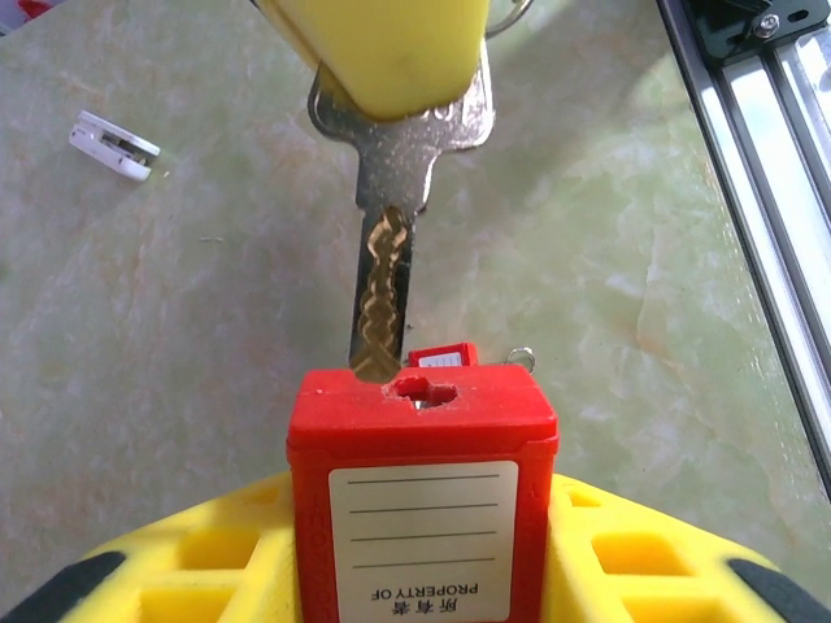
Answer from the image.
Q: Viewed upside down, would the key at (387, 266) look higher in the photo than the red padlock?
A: No
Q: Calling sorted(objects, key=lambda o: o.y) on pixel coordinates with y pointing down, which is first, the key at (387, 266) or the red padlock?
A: The key
